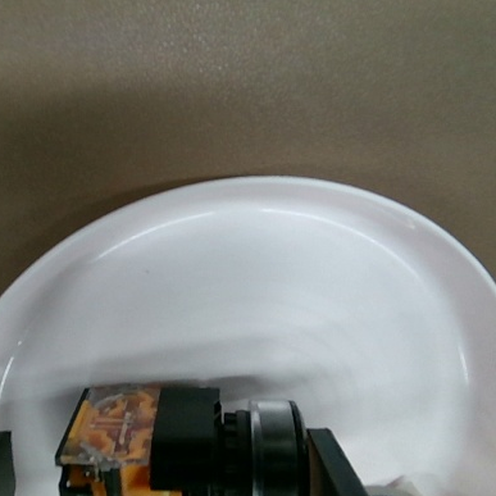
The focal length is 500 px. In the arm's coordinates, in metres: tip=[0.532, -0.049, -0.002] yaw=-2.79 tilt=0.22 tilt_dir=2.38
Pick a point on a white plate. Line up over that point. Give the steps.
White plate: pixel (291, 244)
Where the gripper would land: (158, 438)
Gap right in the picture ≈ 0.040 m
Gap up in the picture ≈ 0.066 m
Picture right, in the arm's axes = (cos(yaw), sin(yaw)) = (cos(-2.79), sin(-2.79)) = (-0.939, -0.344)
Picture up, in the arm's axes = (-sin(yaw), cos(yaw)) = (0.344, -0.939)
Move = gap right × picture right + gap up × picture up = 0.040 × (-0.939, -0.344) + 0.066 × (0.344, -0.939) = (-0.015, -0.076) m
Goal = tip + move = (0.532, -0.049) + (-0.015, -0.076) = (0.517, -0.125) m
Distance to move = √((-0.015)² + (-0.076)²) = 0.077 m
Lined up already (within 0.02 m)? 0.077 ≥ 0.02, so no
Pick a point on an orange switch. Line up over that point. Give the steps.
Orange switch: pixel (164, 463)
Where the gripper would land: (158, 438)
Gap right in the picture ≈ 0.000 m
Gap up in the picture ≈ 0.016 m (as if seen from straight overhead; perspective puts the point's pixel below the landing spot)
Picture right, in the arm's axes = (cos(yaw), sin(yaw)) = (cos(-2.79), sin(-2.79)) = (-0.939, -0.344)
Picture up, in the arm's axes = (-sin(yaw), cos(yaw)) = (0.344, -0.939)
Move = gap right × picture right + gap up × picture up = 0.000 × (-0.939, -0.344) + 0.016 × (0.344, -0.939) = (0.006, -0.015) m
Goal = tip + move = (0.532, -0.049) + (0.006, -0.015) = (0.538, -0.064) m
Distance to move = √(0.006² + (-0.015)²) = 0.016 m
Lined up already (within 0.02 m)? 0.016 < 0.02, so yes
